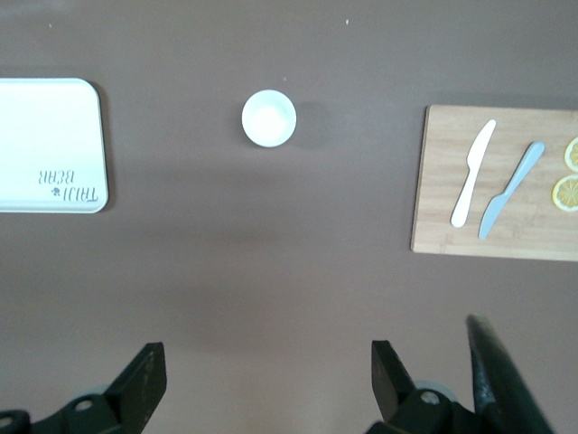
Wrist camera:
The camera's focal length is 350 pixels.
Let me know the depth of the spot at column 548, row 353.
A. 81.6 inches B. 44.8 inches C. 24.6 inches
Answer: C. 24.6 inches
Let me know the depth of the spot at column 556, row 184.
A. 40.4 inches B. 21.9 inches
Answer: B. 21.9 inches
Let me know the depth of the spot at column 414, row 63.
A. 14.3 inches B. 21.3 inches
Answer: B. 21.3 inches
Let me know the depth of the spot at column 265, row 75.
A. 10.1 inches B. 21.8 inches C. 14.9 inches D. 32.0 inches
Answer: B. 21.8 inches
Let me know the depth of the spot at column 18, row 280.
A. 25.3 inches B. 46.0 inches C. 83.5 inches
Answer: A. 25.3 inches
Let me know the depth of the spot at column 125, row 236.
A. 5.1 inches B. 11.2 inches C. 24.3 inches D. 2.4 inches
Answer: C. 24.3 inches
